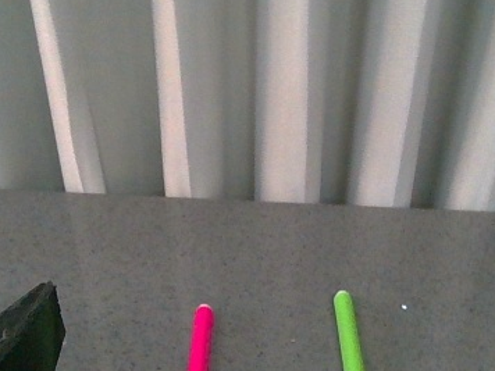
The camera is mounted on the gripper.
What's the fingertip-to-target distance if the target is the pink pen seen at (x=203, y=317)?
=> about 36.9 centimetres
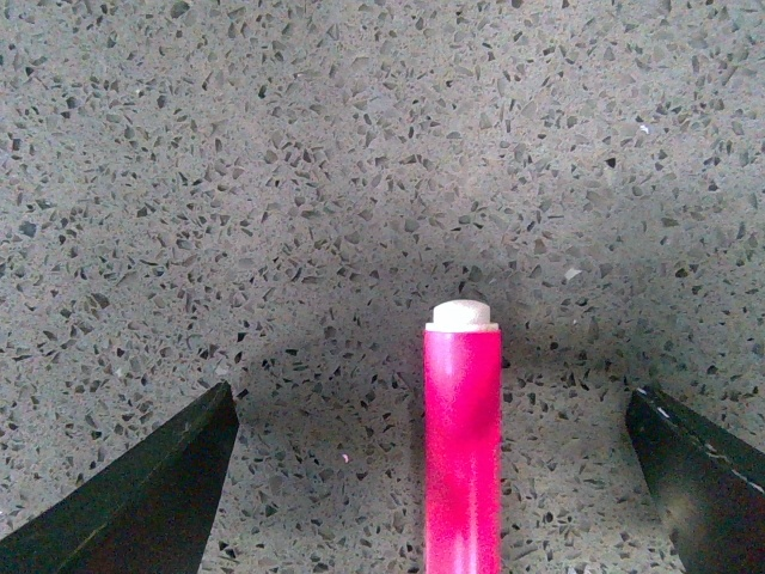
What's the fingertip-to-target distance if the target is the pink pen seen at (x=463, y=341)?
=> about 1.9 centimetres
